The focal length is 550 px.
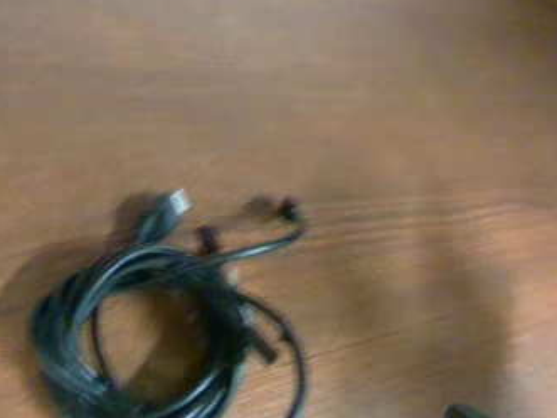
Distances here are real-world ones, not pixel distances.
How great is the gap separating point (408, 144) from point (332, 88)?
8.5 cm

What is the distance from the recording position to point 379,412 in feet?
1.138

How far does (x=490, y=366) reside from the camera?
42.1cm

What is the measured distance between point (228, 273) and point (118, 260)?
8.9 cm

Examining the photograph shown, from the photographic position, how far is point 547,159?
645 mm

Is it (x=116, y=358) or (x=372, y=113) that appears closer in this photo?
(x=116, y=358)

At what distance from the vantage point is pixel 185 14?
0.459 meters

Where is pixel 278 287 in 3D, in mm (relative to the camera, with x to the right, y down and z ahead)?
(-1, 51, 356)

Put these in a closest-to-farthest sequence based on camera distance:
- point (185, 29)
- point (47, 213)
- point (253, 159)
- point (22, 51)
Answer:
point (47, 213) → point (22, 51) → point (253, 159) → point (185, 29)

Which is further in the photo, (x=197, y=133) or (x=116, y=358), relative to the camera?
(x=197, y=133)

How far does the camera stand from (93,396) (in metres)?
0.240

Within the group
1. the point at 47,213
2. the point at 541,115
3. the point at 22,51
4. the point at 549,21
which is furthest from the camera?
the point at 549,21

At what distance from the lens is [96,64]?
37.6cm

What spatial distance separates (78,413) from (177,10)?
1.114ft

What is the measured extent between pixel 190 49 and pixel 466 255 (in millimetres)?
280

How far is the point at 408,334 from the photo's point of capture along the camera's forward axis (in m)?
0.394

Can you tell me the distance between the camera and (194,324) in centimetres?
30.9

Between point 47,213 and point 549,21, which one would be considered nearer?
point 47,213

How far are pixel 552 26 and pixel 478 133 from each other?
0.392 meters

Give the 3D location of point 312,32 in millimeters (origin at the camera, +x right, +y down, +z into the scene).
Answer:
(29, -167, 541)

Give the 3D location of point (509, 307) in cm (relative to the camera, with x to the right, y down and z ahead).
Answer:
(18.1, 8.0, 47.0)

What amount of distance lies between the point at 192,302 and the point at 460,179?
316 millimetres

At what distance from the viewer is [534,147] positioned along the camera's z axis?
644mm
